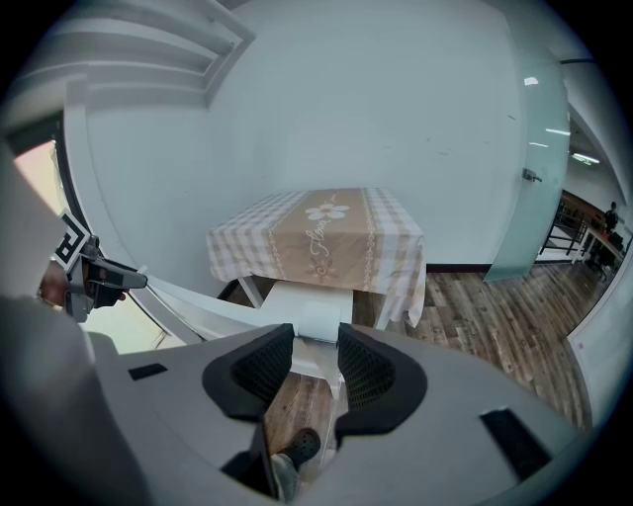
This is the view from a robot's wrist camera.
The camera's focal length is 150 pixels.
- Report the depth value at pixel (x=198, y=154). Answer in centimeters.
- The camera is 80.3 cm from pixel (x=198, y=154).
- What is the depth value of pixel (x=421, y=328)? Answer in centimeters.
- The depth is 78.0 cm.
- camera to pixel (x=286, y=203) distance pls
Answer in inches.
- Its depth is about 29.1 in.
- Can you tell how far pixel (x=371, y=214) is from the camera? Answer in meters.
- That's 0.483 m.
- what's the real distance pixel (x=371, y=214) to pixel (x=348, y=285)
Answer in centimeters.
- approx 25.5 cm
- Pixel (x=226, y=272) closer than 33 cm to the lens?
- No
